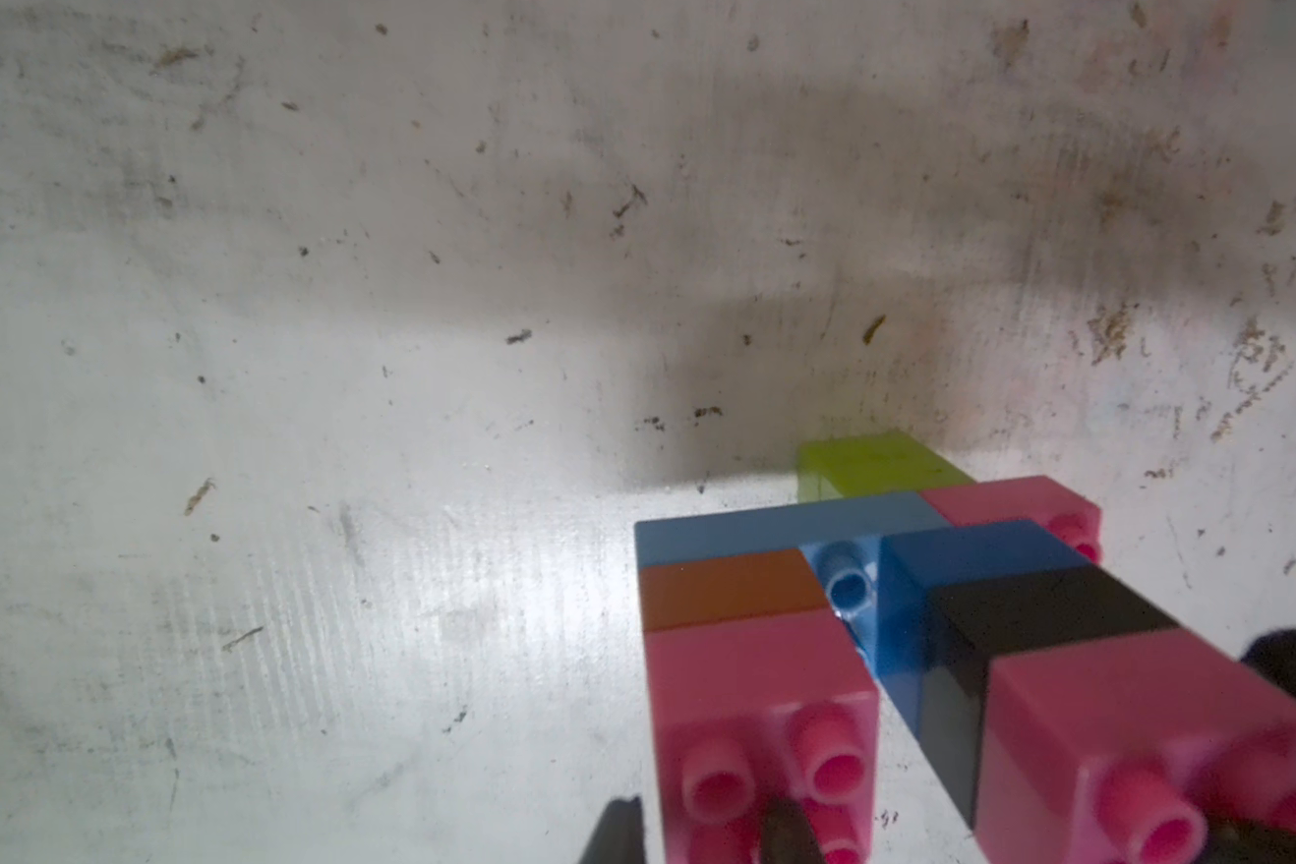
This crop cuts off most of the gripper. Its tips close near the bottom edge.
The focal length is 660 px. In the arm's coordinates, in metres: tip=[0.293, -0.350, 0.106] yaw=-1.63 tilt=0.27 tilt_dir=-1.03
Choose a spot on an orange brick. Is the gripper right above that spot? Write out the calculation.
Orange brick: pixel (754, 583)
Spot straight below the gripper: (702, 834)
Offset right in the image ≈ 0.015 m
Offset up in the image ≈ 0.022 m
Image right, in the arm's axes = (cos(yaw), sin(yaw)) = (cos(-1.63), sin(-1.63)) = (-0.059, -0.998)
Image up, in the arm's axes = (-sin(yaw), cos(yaw)) = (0.998, -0.059)
Move = offset right × image right + offset up × image up = 0.015 × (-0.059, -0.998) + 0.022 × (0.998, -0.059) = (0.021, -0.016) m
Target = tip + move = (0.293, -0.350) + (0.021, -0.016) = (0.314, -0.366) m
Length of the move = √(0.021² + (-0.016)²) = 0.026 m
Lined up (within 0.02 m)? 0.026 ≥ 0.02, so no
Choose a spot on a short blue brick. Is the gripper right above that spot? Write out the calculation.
Short blue brick: pixel (932, 558)
Spot straight below the gripper: (702, 834)
Offset right in the image ≈ 0.047 m
Offset up in the image ≈ 0.026 m
Image right, in the arm's axes = (cos(yaw), sin(yaw)) = (cos(-1.63), sin(-1.63)) = (-0.059, -0.998)
Image up, in the arm's axes = (-sin(yaw), cos(yaw)) = (0.998, -0.059)
Move = offset right × image right + offset up × image up = 0.047 × (-0.059, -0.998) + 0.026 × (0.998, -0.059) = (0.023, -0.048) m
Target = tip + move = (0.293, -0.350) + (0.023, -0.048) = (0.316, -0.398) m
Length of the move = √(0.023² + (-0.048)²) = 0.053 m
Lined up (within 0.02 m)? 0.053 ≥ 0.02, so no
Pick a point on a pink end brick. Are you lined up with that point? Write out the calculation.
Pink end brick: pixel (761, 690)
Spot straight below the gripper: (702, 834)
Offset right in the image ≈ 0.008 m
Offset up in the image ≈ 0.020 m
Image right, in the arm's axes = (cos(yaw), sin(yaw)) = (cos(-1.63), sin(-1.63)) = (-0.059, -0.998)
Image up, in the arm's axes = (-sin(yaw), cos(yaw)) = (0.998, -0.059)
Move = offset right × image right + offset up × image up = 0.008 × (-0.059, -0.998) + 0.020 × (0.998, -0.059) = (0.019, -0.009) m
Target = tip + move = (0.293, -0.350) + (0.019, -0.009) = (0.312, -0.359) m
Length of the move = √(0.019² + (-0.009)²) = 0.021 m
Lined up (within 0.02 m)? 0.021 ≥ 0.02, so no
